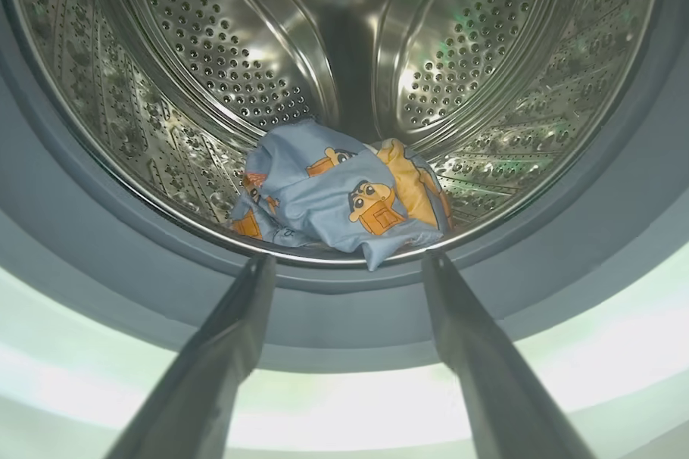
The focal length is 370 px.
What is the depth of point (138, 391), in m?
0.195
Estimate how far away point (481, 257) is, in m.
0.240
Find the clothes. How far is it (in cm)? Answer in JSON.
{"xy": [340, 194], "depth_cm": 28.2}
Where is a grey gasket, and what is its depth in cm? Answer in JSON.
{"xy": [63, 226], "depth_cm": 15.6}
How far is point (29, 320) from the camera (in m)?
0.151
